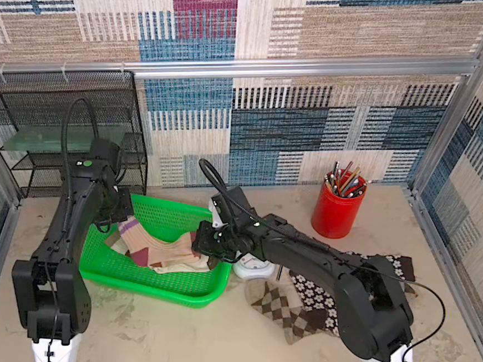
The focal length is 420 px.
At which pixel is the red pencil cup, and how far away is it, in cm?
(336, 204), 101.0 cm
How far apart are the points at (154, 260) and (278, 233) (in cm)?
39.0
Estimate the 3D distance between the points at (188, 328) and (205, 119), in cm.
53.2
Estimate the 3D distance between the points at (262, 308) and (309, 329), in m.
0.113
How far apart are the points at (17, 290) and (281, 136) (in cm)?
80.1
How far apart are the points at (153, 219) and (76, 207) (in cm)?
43.3
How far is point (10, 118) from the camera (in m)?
1.038
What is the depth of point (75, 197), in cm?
69.4
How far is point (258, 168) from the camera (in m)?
1.223
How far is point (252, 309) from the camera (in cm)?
98.1
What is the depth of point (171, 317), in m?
0.961
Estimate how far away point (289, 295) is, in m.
1.006
